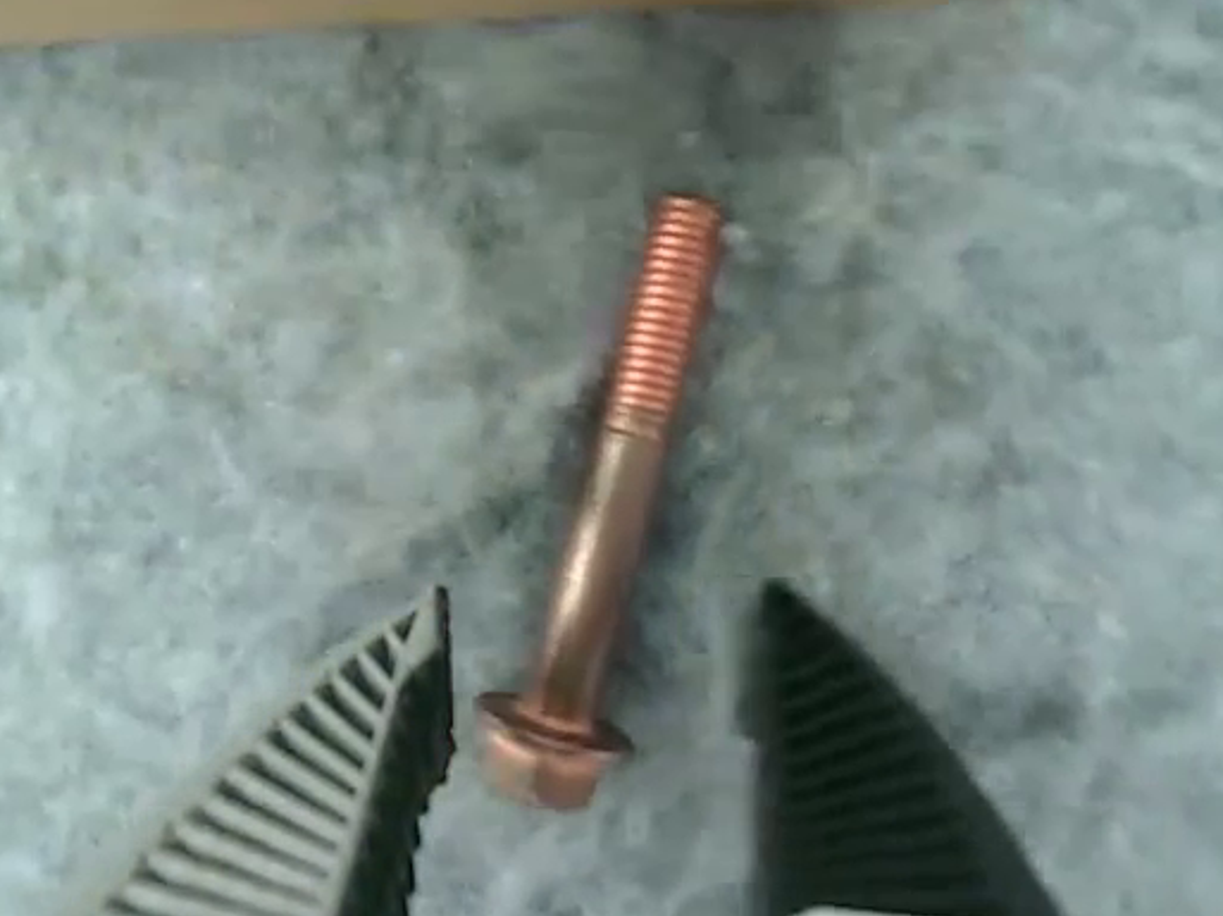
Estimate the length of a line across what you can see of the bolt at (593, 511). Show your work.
Physical size ≈ 6.0 cm
Edges: (540, 806), (635, 282)
Apparent size = √((635 - 540)² + (806 - 282)²) = 533 px
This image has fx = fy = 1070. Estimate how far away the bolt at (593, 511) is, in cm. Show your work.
Depth = focal length × physical size / apparent size = 1070 × 6.0 / 533 = 12.0 cm
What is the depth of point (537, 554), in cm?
12.6
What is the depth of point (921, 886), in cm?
8.4
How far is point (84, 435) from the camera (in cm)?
12.4
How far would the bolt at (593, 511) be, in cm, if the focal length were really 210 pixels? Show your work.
Depth = focal length × physical size / apparent size = 210 × 6.0 / 533 = 2.4 cm
